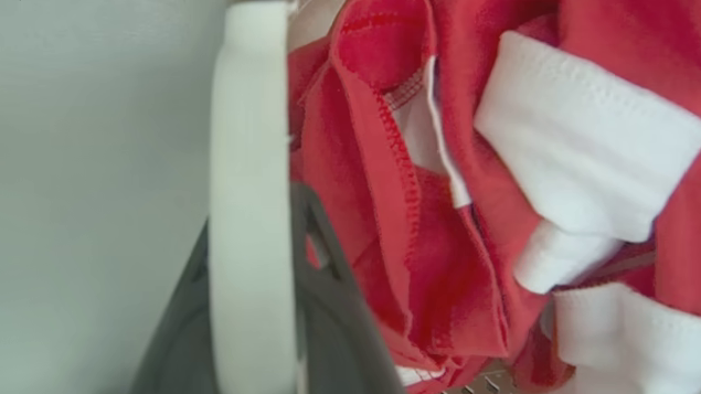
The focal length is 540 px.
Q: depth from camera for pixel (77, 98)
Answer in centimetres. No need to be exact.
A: 28
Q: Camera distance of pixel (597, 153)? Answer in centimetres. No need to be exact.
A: 14
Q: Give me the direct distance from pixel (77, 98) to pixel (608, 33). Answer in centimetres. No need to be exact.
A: 26
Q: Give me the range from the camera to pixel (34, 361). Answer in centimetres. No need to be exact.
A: 31
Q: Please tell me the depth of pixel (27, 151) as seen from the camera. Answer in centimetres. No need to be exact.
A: 28
